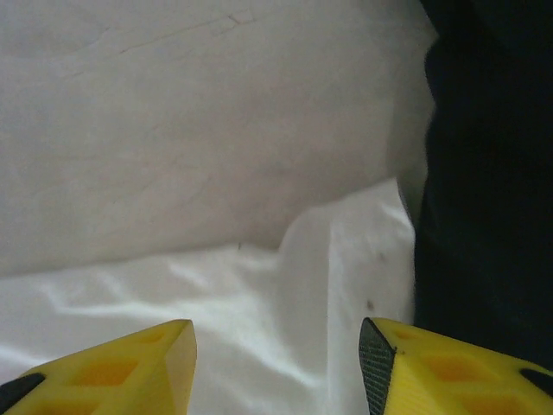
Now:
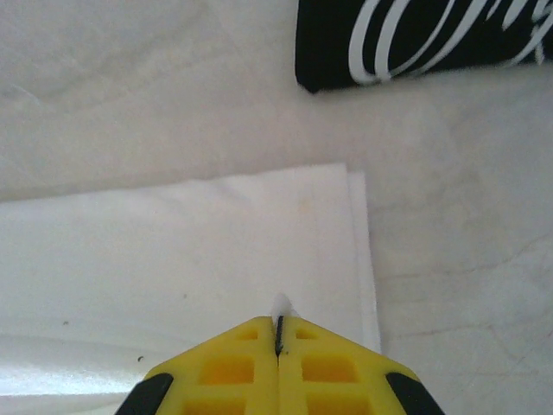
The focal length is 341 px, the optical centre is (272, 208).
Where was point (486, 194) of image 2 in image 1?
out of view
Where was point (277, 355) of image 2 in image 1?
on the gripper
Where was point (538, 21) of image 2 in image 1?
out of view
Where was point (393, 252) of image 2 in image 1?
out of view
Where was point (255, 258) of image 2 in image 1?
out of view
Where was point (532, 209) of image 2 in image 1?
out of view
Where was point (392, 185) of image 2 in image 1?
out of view
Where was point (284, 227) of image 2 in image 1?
out of view
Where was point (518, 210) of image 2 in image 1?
out of view
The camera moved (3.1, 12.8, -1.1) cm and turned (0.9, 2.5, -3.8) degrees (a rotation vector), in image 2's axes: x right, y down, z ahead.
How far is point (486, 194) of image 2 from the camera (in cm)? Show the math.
Match in image 1: out of view, so can't triangulate
Depth by eye ≈ 14.0 cm
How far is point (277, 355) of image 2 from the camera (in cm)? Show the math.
Match in image 1: it moves with the camera, so can't triangulate
Depth by eye ≈ 7.0 cm
